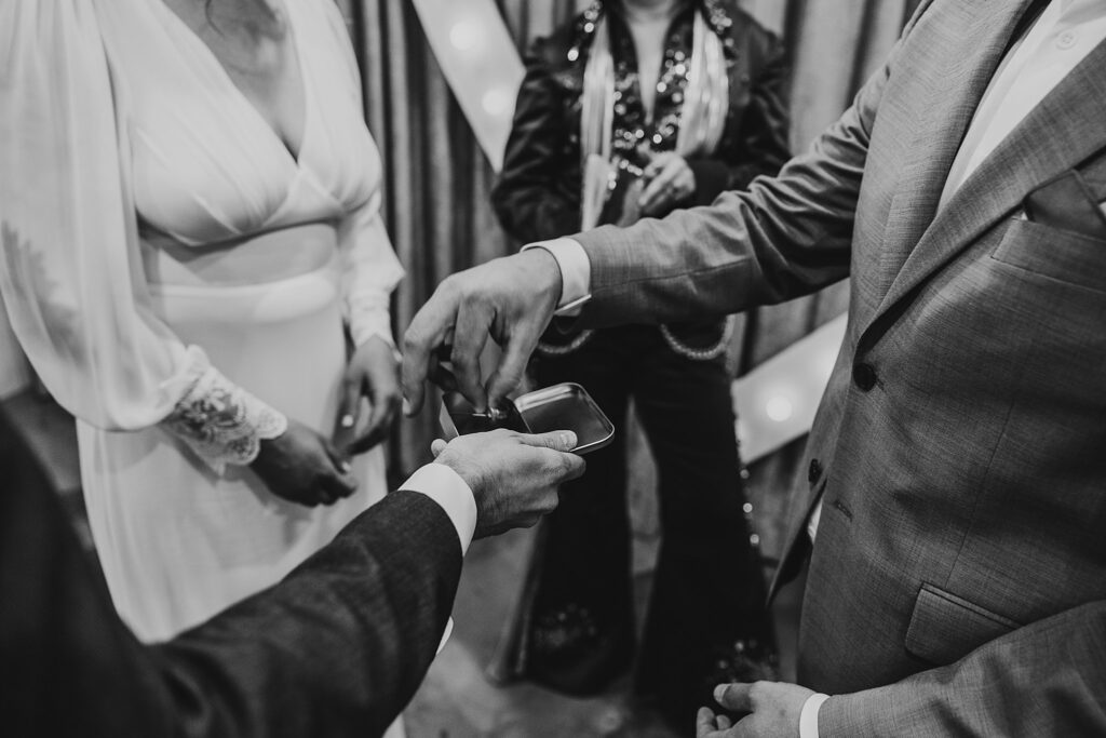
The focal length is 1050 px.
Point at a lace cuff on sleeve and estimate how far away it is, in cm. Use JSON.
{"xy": [224, 421], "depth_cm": 87.8}
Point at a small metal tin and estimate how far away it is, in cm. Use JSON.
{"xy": [536, 415], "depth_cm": 77.5}
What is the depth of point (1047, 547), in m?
0.65
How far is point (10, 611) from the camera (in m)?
0.45
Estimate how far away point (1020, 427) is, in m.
0.63
